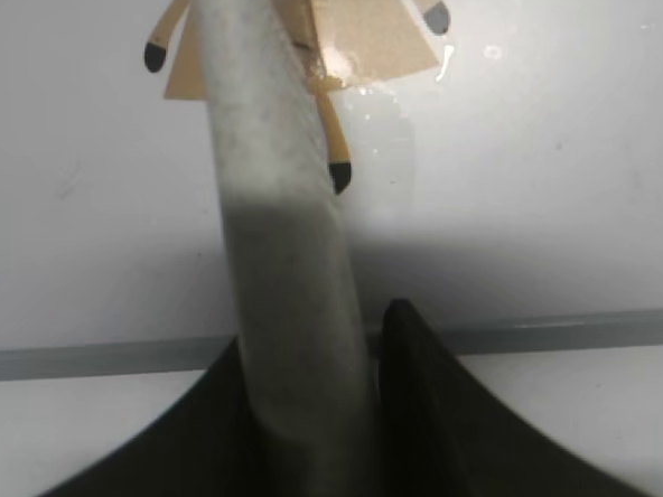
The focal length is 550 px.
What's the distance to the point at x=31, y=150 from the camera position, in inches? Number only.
5.4

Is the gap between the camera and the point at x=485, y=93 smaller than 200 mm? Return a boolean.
true

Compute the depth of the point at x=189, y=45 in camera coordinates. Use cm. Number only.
12.5

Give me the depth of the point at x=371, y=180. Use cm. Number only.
12.4

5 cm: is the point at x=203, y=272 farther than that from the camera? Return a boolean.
true

